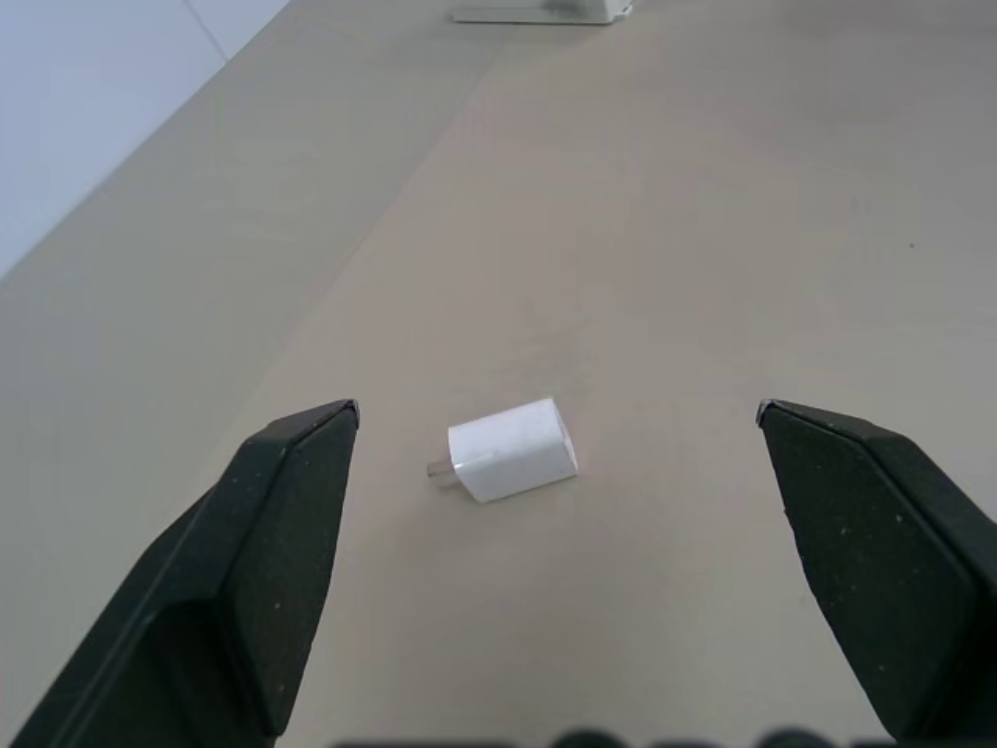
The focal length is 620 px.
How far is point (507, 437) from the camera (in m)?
0.216
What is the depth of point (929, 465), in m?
0.071
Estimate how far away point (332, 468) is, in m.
0.090
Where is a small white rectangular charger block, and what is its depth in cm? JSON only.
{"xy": [517, 451], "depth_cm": 21.2}
